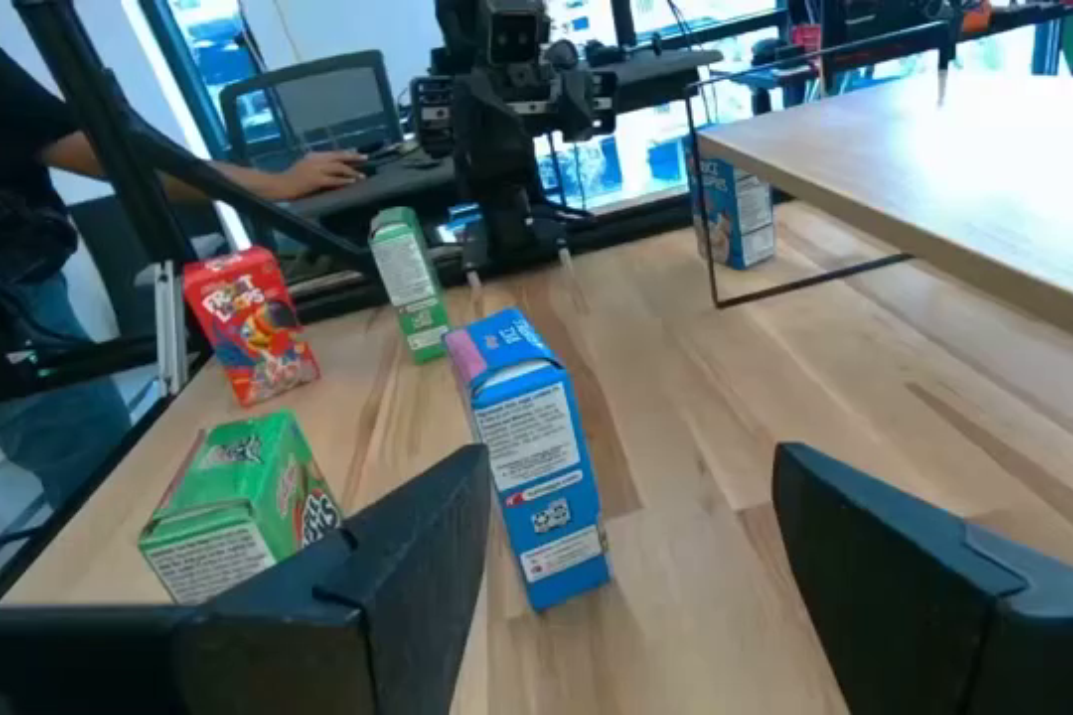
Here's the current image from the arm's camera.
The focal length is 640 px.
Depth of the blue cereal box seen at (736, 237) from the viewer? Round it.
23 inches.
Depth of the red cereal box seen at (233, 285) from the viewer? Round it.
21 inches.
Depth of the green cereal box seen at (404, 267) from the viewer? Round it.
21 inches.
